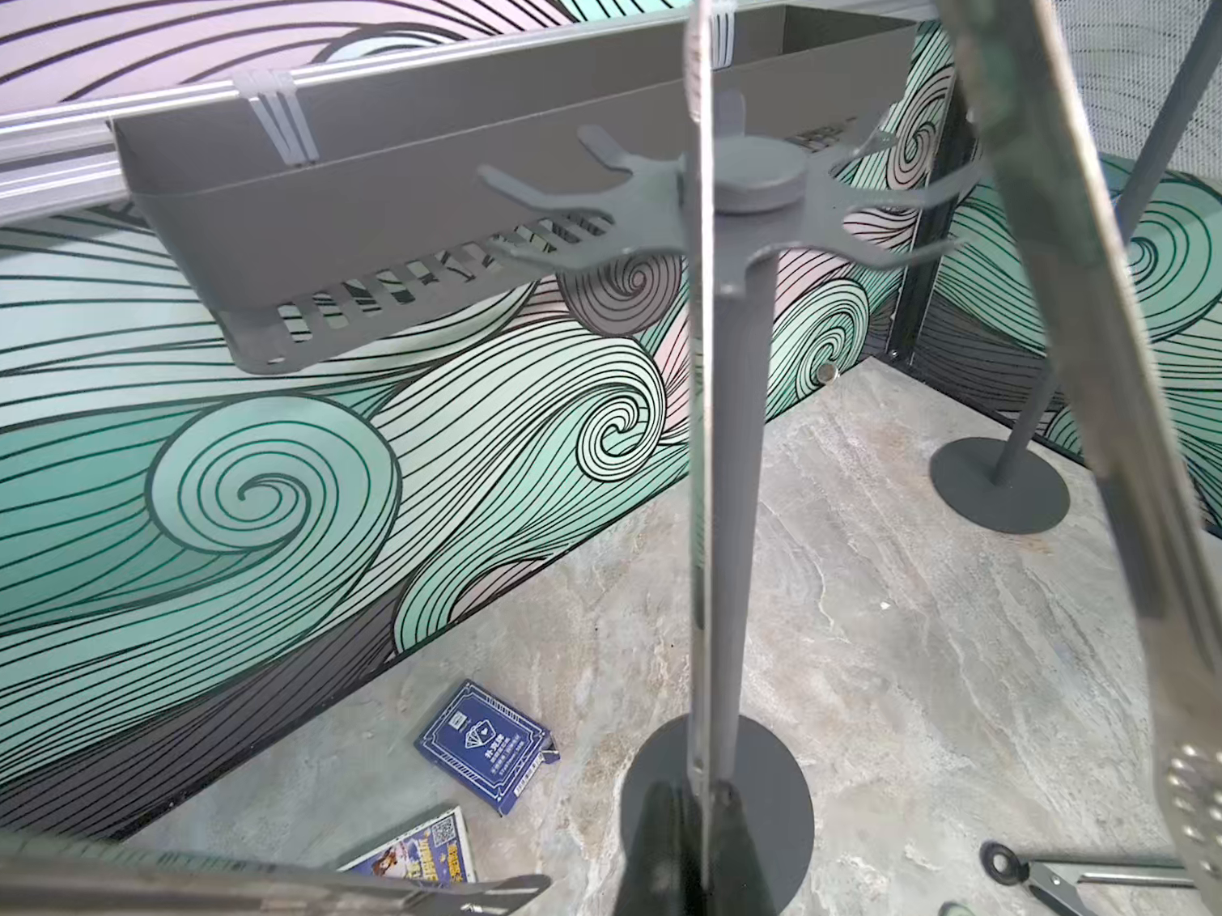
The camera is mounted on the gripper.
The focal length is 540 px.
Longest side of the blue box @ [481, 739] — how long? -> 9.2 cm.
